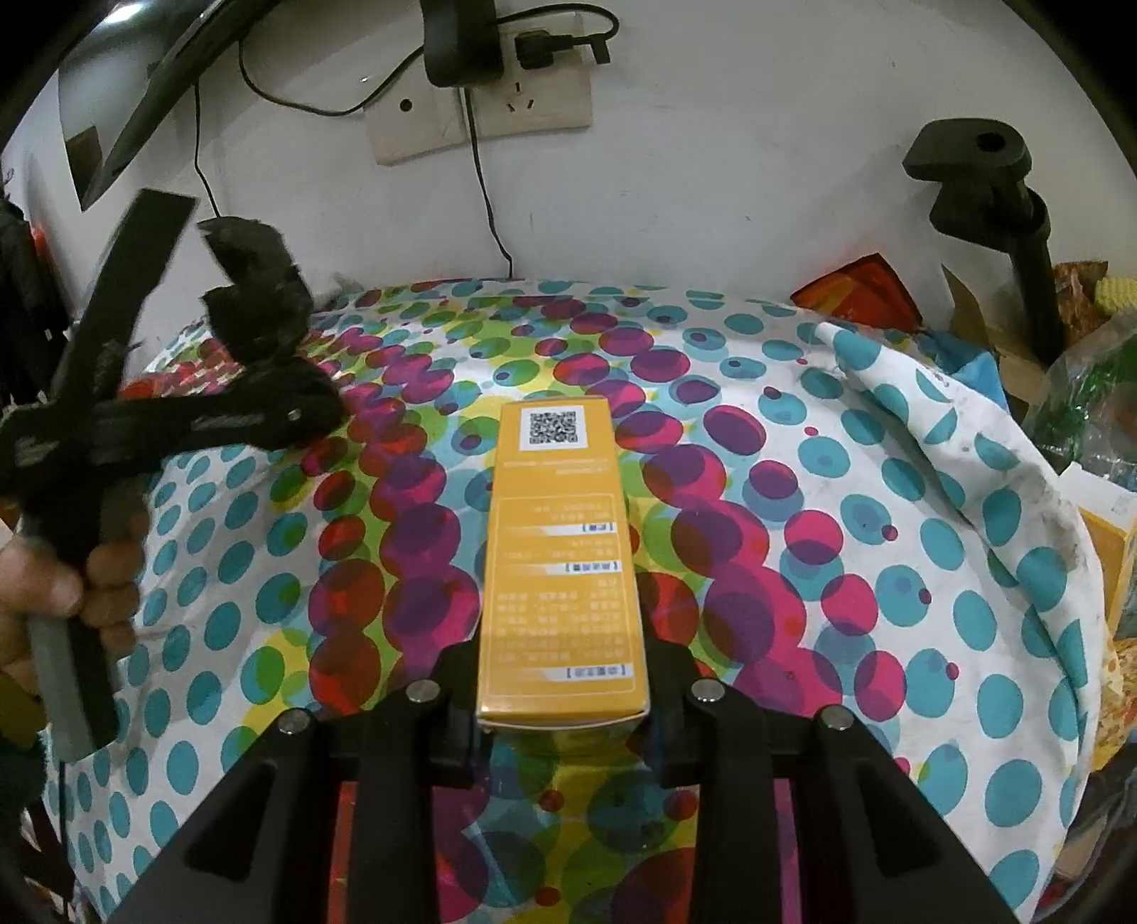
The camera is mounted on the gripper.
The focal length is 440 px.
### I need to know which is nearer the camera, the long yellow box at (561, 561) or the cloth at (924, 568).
the long yellow box

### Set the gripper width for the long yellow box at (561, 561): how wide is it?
roughly 2.9 cm

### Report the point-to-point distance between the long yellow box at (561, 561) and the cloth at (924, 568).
roughly 14.0 cm

